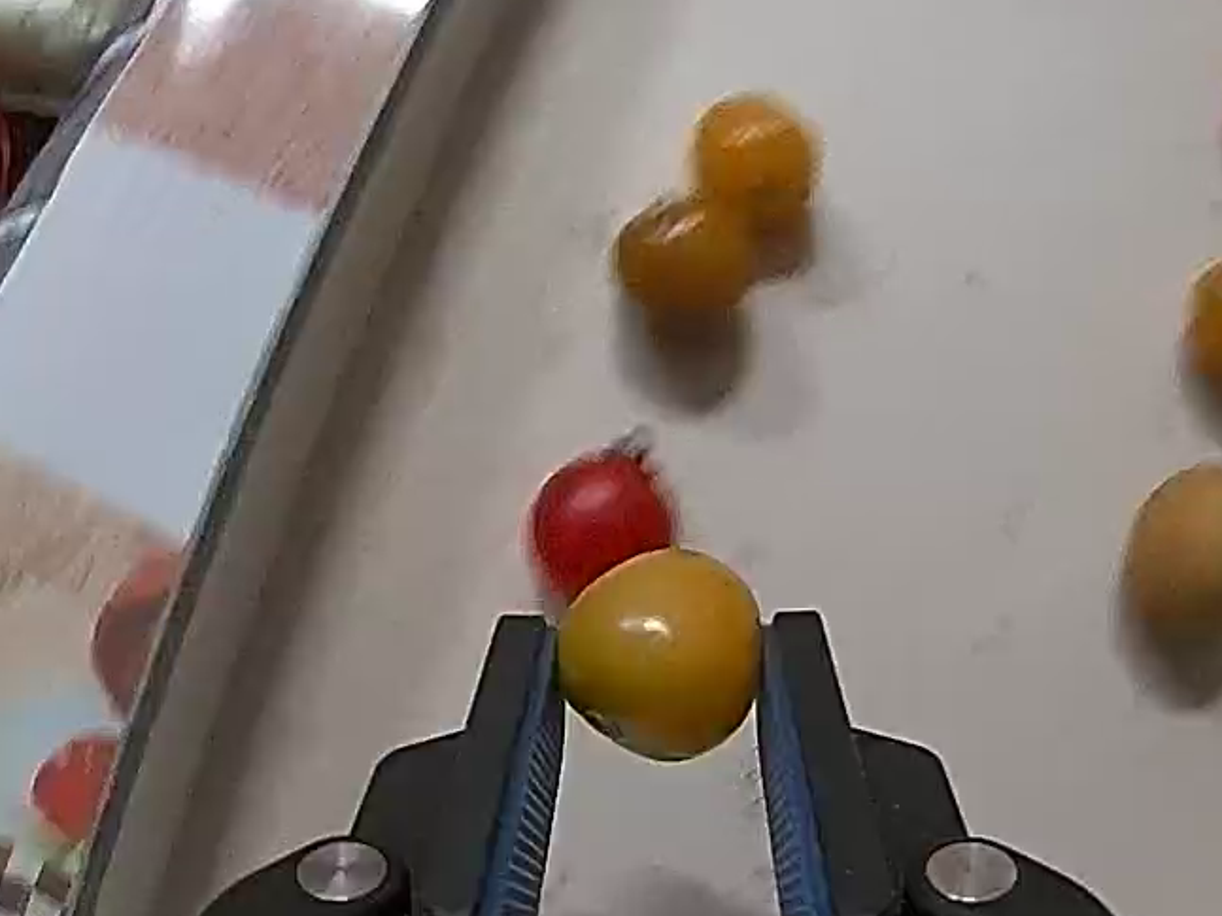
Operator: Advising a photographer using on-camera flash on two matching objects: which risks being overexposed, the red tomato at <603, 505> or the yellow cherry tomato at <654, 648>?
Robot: the yellow cherry tomato
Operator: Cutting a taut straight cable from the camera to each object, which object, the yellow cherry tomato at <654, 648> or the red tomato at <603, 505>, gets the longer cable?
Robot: the red tomato
